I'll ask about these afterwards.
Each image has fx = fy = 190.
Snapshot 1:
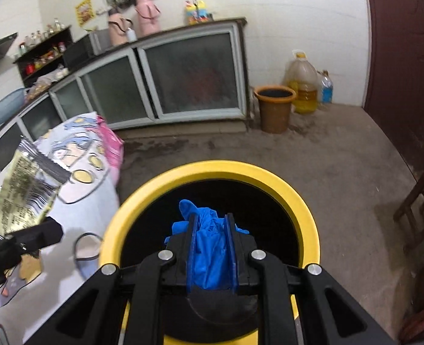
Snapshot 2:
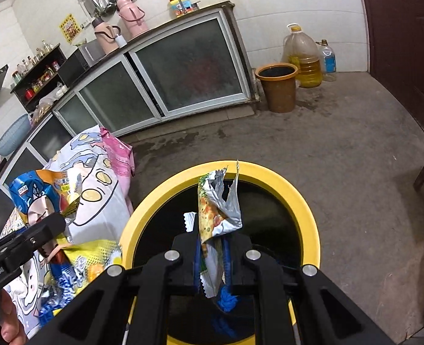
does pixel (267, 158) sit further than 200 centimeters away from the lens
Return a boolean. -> false
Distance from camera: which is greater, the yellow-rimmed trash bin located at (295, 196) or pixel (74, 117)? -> It would be pixel (74, 117).
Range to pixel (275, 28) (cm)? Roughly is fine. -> Looks like 108 centimeters.
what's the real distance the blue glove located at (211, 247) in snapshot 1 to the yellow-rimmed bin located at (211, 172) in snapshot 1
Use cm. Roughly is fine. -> Roughly 18 centimeters.
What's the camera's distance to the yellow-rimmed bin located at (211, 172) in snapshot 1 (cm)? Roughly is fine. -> Estimated at 28 centimeters.
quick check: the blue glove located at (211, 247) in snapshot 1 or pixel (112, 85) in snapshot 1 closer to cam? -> The blue glove located at (211, 247) in snapshot 1 is closer.
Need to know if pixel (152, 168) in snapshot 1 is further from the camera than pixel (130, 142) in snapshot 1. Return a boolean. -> false
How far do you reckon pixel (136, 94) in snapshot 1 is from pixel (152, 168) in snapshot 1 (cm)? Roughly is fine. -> Roughly 54 centimeters.
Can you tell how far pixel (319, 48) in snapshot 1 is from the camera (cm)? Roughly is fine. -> 110 centimeters from the camera.
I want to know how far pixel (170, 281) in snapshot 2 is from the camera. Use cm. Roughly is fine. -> It's roughly 6 centimeters from the lens.
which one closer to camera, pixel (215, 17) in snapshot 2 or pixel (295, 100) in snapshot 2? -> Pixel (215, 17) in snapshot 2.
